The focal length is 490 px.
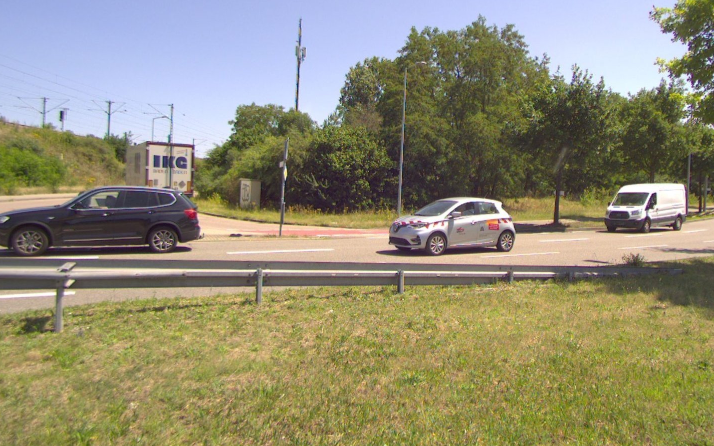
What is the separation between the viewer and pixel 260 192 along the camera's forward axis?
40.8 m

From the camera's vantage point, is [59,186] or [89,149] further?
[89,149]

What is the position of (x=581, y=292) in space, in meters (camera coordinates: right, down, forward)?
(3.32, 0.98, 7.12)

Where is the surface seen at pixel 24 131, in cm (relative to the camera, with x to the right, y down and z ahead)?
(-3385, -909, 5250)

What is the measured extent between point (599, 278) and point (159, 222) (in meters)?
10.5

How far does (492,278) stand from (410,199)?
25.6 m

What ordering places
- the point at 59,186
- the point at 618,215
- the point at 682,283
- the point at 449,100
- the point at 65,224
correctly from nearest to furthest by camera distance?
the point at 682,283 → the point at 65,224 → the point at 618,215 → the point at 449,100 → the point at 59,186

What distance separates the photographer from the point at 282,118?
4364 centimetres

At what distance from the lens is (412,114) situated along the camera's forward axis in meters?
30.7

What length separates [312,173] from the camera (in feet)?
103

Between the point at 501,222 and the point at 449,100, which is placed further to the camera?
the point at 449,100

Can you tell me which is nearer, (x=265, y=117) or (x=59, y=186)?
(x=59, y=186)

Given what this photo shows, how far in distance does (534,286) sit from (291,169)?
2560cm

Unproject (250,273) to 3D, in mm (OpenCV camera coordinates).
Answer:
(-1318, 596, 6291)

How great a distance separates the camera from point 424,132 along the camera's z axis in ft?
108

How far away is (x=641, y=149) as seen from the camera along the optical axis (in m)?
30.9

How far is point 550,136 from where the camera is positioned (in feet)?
86.2

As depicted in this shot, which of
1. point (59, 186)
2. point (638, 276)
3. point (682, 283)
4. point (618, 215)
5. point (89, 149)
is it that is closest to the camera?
point (682, 283)

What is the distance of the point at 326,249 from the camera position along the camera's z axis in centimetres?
1383

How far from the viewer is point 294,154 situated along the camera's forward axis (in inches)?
1220

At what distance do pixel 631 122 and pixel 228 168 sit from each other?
29.9 m

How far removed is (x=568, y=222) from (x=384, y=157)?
38.8 ft

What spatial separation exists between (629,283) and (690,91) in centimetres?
603
